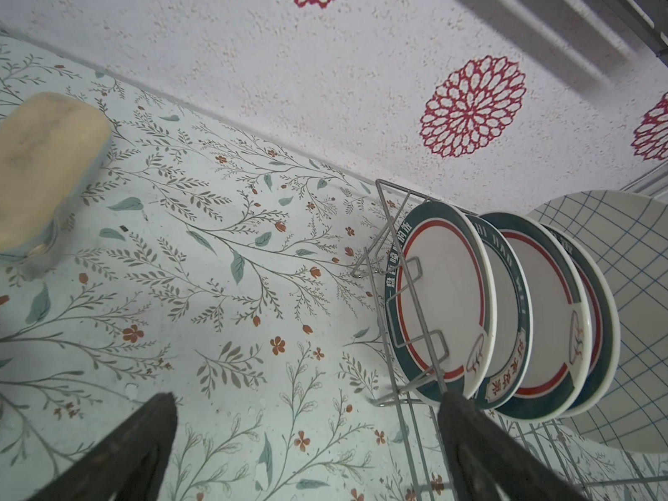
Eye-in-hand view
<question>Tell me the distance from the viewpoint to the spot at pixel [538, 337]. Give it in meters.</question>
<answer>0.282 meters</answer>
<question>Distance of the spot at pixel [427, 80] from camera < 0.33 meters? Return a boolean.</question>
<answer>false</answer>
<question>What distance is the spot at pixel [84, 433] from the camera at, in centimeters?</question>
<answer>17.4 centimeters</answer>
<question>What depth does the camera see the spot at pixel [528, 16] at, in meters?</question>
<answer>0.424 meters</answer>
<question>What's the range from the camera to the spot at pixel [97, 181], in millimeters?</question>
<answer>273 millimeters</answer>
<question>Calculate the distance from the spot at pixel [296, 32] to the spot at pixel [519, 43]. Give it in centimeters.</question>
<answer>33.7 centimeters</answer>
